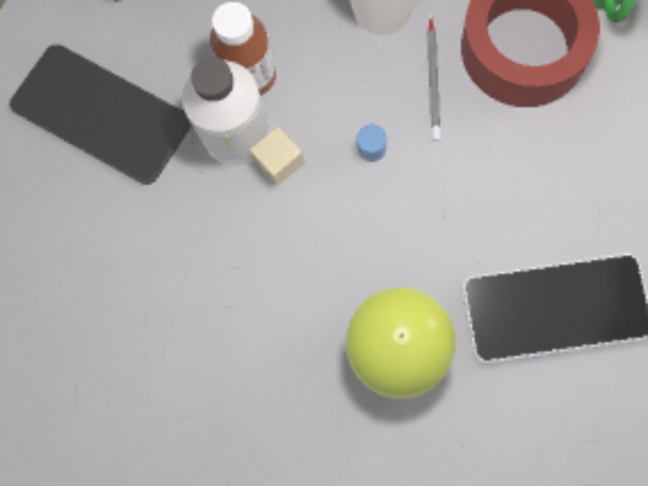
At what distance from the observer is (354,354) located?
26.65 inches

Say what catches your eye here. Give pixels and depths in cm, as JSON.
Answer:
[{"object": "phone", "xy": [101, 112], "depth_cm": 78.7}]

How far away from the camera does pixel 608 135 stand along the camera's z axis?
0.764 meters

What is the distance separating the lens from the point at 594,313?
72.3 cm

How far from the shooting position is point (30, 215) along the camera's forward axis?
77.9cm

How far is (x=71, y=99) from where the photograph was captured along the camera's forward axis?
79.2 centimetres

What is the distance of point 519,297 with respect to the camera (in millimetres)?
730

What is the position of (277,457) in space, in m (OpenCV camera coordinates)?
(-0.035, 0.166, 0.722)

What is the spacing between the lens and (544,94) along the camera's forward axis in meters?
0.747

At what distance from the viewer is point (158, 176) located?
77.8 centimetres
